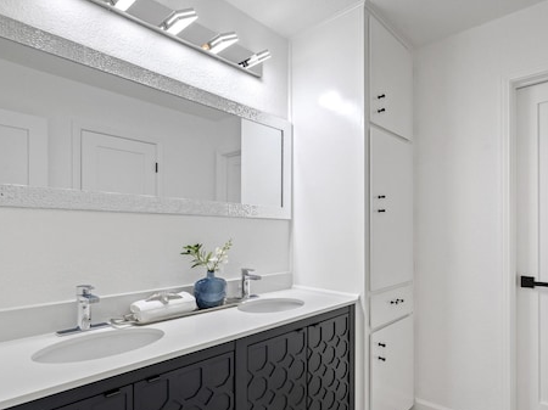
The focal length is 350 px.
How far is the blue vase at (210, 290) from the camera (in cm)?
164.3
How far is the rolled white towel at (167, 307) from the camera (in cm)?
144.2
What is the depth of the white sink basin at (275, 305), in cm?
191.5
